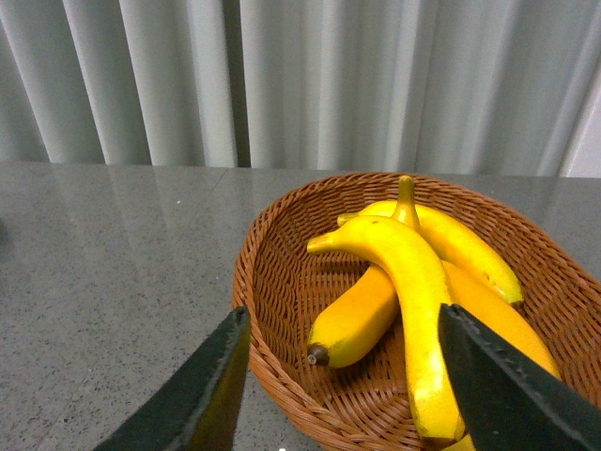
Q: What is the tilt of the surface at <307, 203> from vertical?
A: 14 degrees.
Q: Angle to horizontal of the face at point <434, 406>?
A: 38 degrees.
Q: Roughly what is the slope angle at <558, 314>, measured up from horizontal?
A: 65 degrees.
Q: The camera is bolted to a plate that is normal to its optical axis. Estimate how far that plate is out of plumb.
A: 29 degrees.
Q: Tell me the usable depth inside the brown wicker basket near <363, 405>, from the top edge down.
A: 5.5 cm.
